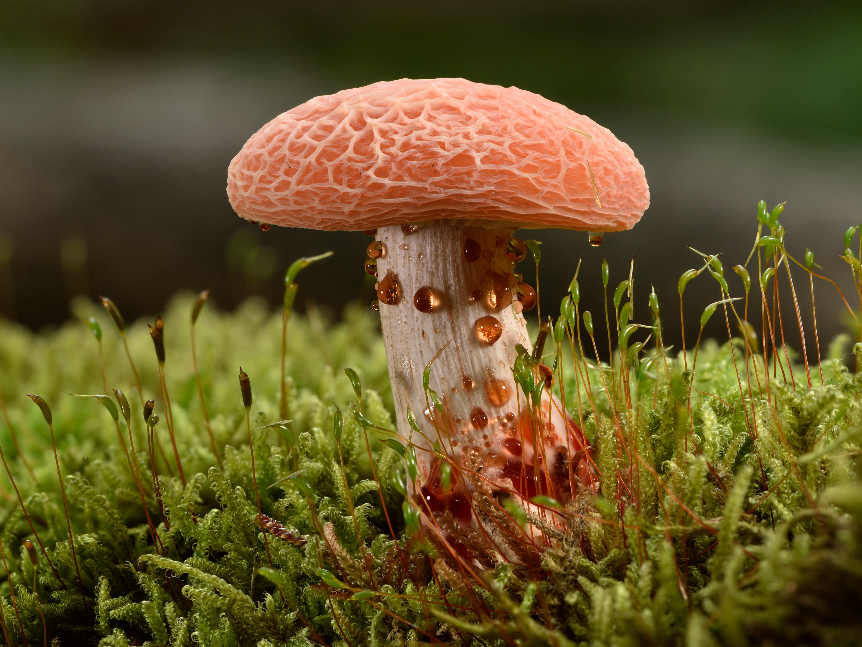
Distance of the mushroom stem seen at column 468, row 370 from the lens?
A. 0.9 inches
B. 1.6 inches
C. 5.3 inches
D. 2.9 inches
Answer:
D
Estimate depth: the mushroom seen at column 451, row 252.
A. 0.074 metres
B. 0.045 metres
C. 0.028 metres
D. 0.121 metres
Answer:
A
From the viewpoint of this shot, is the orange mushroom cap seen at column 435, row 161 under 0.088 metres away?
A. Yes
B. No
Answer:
A
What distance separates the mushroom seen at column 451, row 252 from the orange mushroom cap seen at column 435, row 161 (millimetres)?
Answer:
13 millimetres
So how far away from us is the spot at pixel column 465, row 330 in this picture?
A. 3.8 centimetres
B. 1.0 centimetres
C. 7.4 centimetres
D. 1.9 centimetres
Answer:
C
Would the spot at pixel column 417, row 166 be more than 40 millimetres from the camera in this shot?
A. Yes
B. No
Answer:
A
